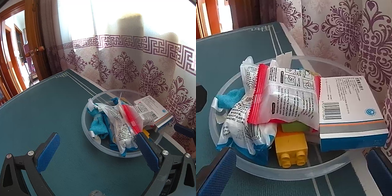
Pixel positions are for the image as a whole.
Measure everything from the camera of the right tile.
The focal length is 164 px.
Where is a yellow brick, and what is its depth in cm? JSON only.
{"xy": [291, 148], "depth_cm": 15.5}
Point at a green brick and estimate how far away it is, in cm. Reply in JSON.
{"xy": [295, 126], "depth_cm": 16.3}
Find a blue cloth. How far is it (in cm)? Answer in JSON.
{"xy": [229, 100], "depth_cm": 19.3}
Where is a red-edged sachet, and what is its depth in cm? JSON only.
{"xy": [290, 96], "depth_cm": 13.9}
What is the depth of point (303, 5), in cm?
29.7
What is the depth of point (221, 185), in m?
0.08
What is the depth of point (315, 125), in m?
0.15
